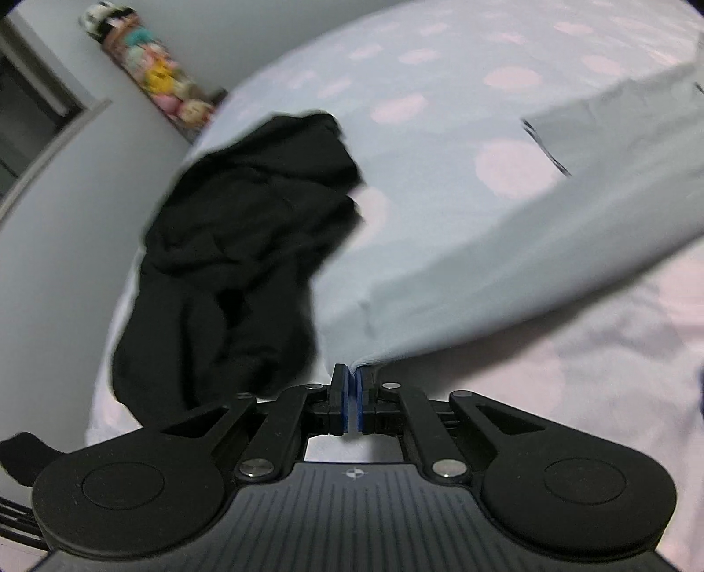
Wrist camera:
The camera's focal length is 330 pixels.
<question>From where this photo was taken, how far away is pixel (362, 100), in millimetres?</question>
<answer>Close to 406 millimetres.</answer>
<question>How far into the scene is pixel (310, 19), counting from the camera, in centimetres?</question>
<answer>About 130.6 centimetres.</answer>
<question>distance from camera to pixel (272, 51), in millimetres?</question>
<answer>The camera is 1458 millimetres from pixel (272, 51).</answer>
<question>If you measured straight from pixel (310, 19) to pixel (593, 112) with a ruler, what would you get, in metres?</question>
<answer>Estimated: 1.762 metres.</answer>
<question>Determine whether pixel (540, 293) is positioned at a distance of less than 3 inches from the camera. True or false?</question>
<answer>False</answer>
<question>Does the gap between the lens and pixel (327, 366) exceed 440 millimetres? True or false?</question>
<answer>False</answer>
